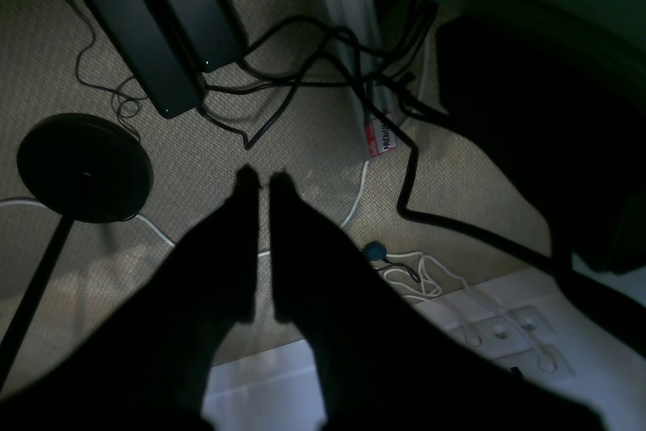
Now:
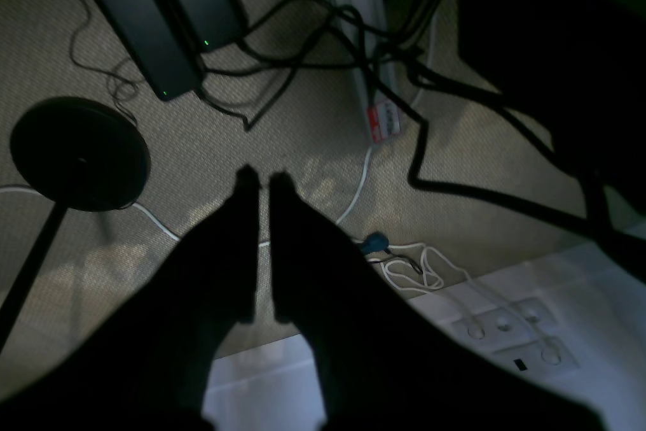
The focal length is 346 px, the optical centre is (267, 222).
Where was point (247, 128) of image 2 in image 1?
[247, 145]
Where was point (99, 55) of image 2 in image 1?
[103, 74]
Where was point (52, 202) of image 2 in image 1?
[59, 215]
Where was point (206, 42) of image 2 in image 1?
[207, 62]
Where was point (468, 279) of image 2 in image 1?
[465, 287]
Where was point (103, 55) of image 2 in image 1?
[107, 74]
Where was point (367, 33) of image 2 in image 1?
[363, 53]
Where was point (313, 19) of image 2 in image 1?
[311, 37]
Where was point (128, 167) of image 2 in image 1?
[131, 180]
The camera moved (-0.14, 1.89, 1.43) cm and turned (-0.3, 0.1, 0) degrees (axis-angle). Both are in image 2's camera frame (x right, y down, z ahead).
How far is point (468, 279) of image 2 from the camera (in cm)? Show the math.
In image 1: (465, 287)
Lens distortion: small
Without the rotation = (465, 287) rotated by (0.3, -0.1, 0) degrees = (464, 285)
Disparity in y = 285 − 279 = 6 px, too small to triangulate
Depth ≈ 100.2 cm
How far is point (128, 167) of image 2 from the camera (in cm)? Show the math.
In image 1: (131, 180)
Lens distortion: small
Without the rotation = (131, 180) rotated by (0.3, -0.1, 0) degrees = (130, 178)
Disparity in y = 178 − 167 = 11 px
Pixels from centre = 178 − 222 = -44 px
Depth = (focal length × move down − pixels from centre × move ahead) ÷ disparity = (346 × 1.89 − (-44) × 1.43) ÷ 11 = (653.94 − (-62.92)) ÷ 11 = 716.86 ÷ 11 = 65.2 cm
